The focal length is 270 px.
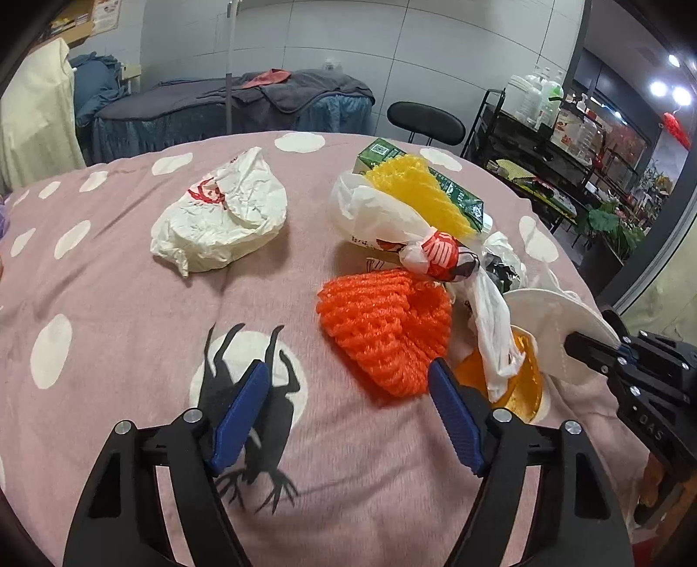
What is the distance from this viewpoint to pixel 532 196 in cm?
53.5

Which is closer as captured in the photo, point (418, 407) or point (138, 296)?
point (418, 407)

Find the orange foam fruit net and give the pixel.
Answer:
(386, 332)

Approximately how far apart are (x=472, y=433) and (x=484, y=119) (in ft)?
3.281

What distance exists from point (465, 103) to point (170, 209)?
1.198 meters

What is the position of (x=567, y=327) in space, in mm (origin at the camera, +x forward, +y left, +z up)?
(137, -149, -24)

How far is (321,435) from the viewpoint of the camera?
113mm

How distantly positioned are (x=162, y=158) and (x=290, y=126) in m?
0.408

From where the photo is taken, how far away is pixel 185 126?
25.55 inches

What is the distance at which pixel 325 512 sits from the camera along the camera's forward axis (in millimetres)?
88

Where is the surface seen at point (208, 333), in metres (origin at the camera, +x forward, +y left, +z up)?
(0.147, 0.087, -0.025)

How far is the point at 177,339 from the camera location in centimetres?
14.1

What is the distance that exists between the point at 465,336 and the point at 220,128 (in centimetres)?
82.7

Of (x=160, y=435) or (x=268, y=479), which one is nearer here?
(x=160, y=435)

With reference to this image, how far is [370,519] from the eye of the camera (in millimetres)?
90

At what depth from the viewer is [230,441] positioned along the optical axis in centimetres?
6.8

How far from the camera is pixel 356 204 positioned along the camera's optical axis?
0.489 ft

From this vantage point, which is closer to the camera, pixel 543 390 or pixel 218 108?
pixel 543 390
